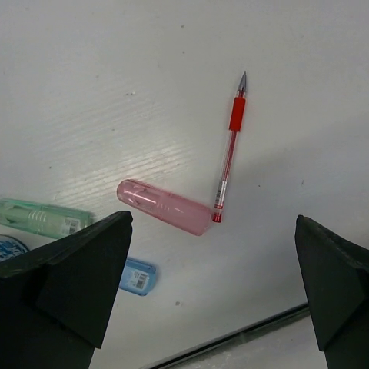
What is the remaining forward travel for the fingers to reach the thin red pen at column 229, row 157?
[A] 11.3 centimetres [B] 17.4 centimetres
A
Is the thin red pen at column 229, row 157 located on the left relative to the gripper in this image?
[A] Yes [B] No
B
